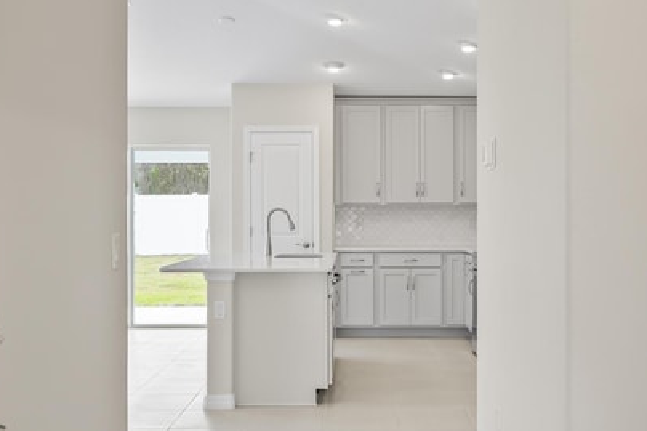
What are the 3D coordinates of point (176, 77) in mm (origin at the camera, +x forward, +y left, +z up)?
(6547, 1402, 1321)

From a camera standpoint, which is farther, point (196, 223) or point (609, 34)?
point (196, 223)

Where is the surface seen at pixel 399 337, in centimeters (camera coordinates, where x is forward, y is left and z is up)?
(708, -82, -131)

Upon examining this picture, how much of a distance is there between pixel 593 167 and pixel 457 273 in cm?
539

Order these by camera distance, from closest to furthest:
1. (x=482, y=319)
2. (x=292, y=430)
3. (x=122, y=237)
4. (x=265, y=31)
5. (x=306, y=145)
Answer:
(x=122, y=237), (x=482, y=319), (x=292, y=430), (x=265, y=31), (x=306, y=145)

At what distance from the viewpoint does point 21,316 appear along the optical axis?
1551 mm

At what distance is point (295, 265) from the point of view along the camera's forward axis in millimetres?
4595

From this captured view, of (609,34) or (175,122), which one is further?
(175,122)

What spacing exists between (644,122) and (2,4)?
5.06 feet

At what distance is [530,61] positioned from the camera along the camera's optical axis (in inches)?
84.0

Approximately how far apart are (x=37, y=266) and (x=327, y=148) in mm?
5221

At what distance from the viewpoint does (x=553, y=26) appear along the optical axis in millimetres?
1872

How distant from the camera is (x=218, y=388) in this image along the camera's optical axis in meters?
4.51

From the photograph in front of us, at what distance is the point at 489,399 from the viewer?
281 centimetres

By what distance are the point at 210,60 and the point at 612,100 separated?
15.3ft

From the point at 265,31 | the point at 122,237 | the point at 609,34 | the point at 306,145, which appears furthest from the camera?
the point at 306,145

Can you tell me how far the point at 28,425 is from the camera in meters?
1.57

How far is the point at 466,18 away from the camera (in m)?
4.69

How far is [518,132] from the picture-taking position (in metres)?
2.31

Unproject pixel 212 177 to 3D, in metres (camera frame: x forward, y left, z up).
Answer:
(7.94, 1.30, 0.45)

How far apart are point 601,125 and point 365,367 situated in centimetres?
430

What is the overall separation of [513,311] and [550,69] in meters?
0.90
